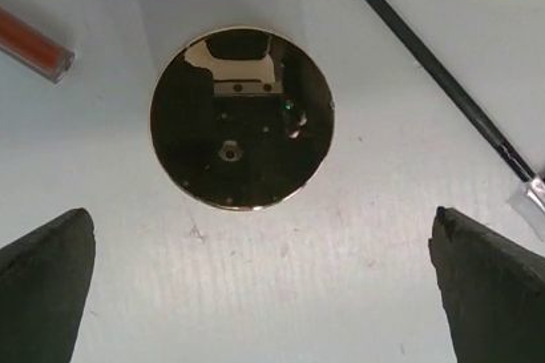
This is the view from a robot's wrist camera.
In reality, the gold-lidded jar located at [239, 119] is 5.4 cm wide.
